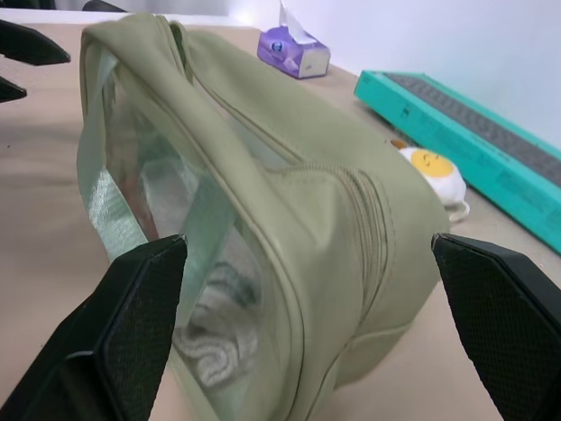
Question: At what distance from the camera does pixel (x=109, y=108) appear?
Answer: 19.7 centimetres

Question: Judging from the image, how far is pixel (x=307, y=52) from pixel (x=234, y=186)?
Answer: 55.7 centimetres

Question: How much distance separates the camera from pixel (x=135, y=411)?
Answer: 6.6 centimetres

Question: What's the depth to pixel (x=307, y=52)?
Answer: 60.7 centimetres

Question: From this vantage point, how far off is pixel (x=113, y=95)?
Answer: 19.2 centimetres

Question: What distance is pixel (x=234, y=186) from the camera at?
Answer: 12.1 centimetres

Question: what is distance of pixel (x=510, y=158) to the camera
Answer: 39.7 centimetres

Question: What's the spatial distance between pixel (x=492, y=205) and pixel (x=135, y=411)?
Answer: 43.4 centimetres

